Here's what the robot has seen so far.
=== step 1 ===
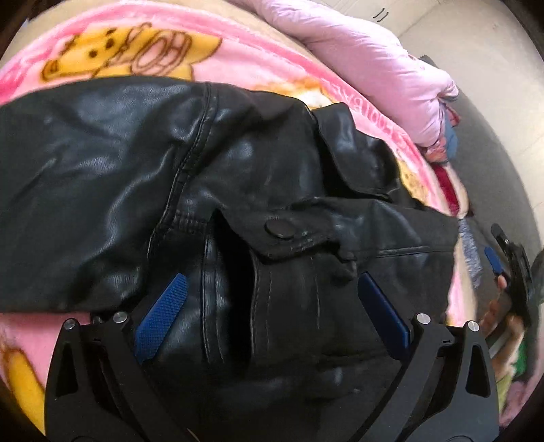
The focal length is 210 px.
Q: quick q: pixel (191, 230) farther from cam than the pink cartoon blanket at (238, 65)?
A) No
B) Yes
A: A) No
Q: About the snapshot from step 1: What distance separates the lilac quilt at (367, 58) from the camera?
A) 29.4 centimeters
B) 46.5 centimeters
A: B) 46.5 centimeters
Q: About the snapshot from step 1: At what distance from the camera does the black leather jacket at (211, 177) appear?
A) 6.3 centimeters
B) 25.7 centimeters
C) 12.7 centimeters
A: C) 12.7 centimeters
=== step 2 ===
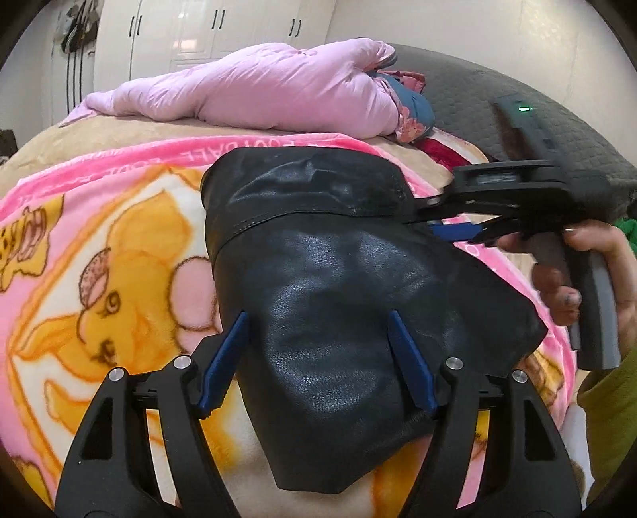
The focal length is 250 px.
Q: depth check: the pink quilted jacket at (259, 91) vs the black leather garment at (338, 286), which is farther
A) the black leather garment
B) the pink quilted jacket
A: B) the pink quilted jacket
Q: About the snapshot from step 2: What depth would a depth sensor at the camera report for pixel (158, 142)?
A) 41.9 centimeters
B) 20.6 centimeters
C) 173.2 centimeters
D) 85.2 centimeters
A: A) 41.9 centimeters
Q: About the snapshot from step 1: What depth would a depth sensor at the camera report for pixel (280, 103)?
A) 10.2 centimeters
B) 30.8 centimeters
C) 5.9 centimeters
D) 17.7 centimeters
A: D) 17.7 centimeters
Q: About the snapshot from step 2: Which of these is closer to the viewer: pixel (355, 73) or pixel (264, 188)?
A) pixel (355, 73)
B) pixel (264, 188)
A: B) pixel (264, 188)
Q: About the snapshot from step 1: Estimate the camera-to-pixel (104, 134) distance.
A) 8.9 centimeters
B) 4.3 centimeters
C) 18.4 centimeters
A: A) 8.9 centimeters
